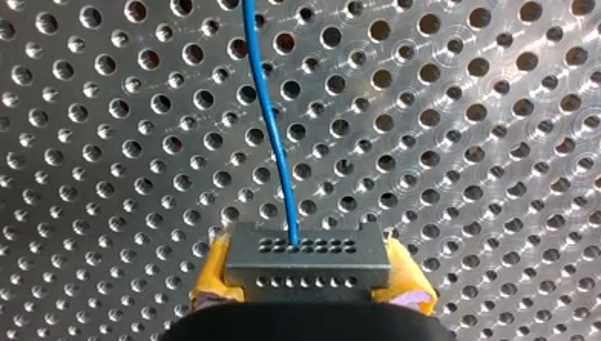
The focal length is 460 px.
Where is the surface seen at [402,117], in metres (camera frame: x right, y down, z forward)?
(0.046, -0.024, 0.210)

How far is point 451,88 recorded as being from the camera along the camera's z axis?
0.673ft

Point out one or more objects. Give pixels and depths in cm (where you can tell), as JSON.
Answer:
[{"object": "blue cable", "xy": [267, 108]}, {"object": "connector", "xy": [308, 257], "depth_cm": 11.8}]

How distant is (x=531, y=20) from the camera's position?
0.627 ft

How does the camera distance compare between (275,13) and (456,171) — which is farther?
(456,171)

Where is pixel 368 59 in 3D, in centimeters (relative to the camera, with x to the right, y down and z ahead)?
(2.9, -4.8, 20.0)

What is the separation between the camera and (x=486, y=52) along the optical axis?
0.20 m

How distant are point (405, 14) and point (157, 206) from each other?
0.15 meters

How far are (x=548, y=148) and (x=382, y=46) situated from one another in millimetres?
90

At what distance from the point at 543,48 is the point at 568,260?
11.2 cm

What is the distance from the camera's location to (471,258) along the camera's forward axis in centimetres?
24.3

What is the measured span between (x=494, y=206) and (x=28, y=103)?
8.96 inches

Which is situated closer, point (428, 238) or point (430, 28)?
point (430, 28)

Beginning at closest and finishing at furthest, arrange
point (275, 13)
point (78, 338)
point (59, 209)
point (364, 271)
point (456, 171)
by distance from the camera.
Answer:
point (364, 271) → point (275, 13) → point (456, 171) → point (59, 209) → point (78, 338)

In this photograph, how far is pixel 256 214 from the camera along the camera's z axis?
23.6 centimetres

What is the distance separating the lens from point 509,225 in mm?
234

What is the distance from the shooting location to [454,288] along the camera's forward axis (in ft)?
0.81

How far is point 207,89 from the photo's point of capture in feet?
0.69
